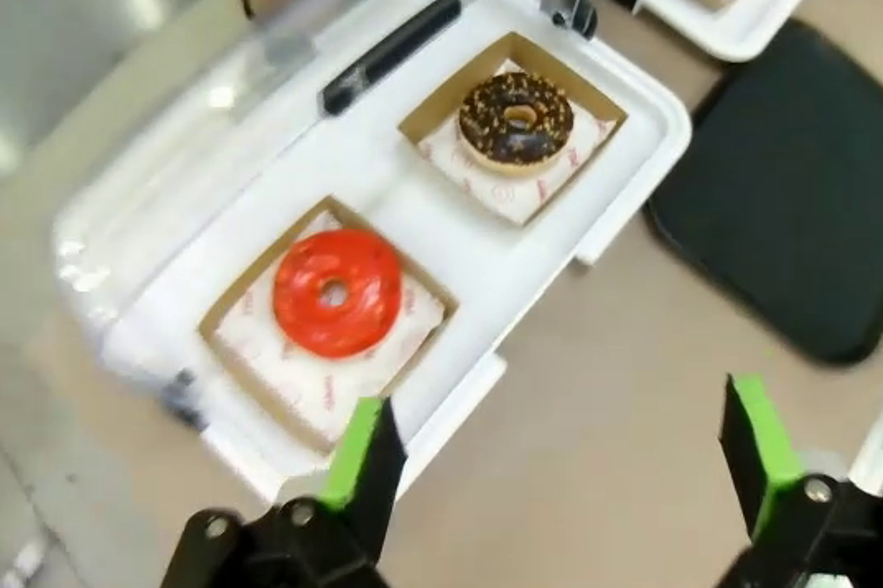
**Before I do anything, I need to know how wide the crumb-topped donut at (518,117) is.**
9.1 cm

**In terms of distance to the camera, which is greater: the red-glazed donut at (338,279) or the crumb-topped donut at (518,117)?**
the crumb-topped donut

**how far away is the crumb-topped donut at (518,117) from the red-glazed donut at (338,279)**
19.4 cm

